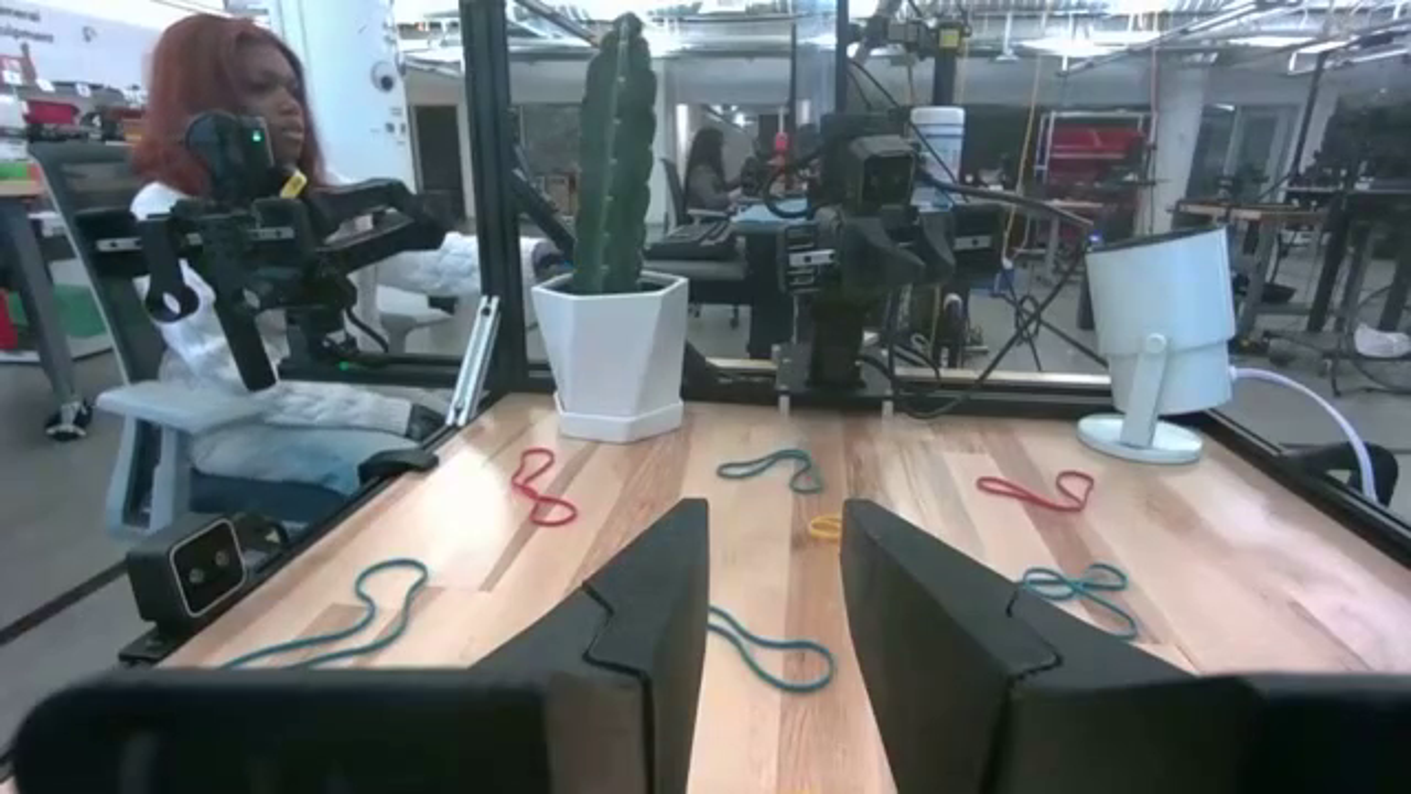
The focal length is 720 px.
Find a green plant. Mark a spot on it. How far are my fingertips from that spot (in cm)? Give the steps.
Where the fingertips would meet: pixel (777, 522), depth ≈ 10.9 cm
Green plant: pixel (620, 95), depth ≈ 59.5 cm
Ahead = object depth − fingertip depth = 59.5 − 10.9 = 48.6 cm
Right of the fingertips ≈ -8.3 cm
Down from the fingertips ≈ -27.2 cm
Distance = √(ahead² + right² + down²) = √(48.6² + (-8.3)² + (-27.2)²) = 56.3 cm
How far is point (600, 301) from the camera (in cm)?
61.2
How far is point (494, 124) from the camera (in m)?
0.703
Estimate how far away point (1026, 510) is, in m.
0.541
